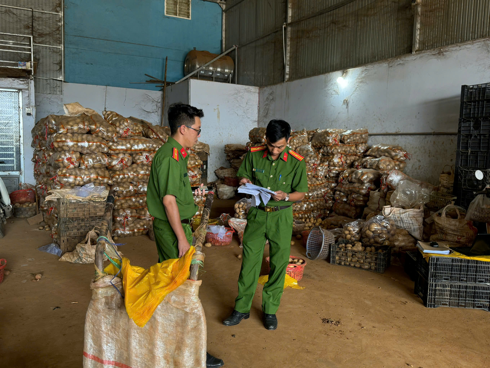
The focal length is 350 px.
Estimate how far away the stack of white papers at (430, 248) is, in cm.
359.8
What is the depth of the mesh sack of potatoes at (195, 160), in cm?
622.7
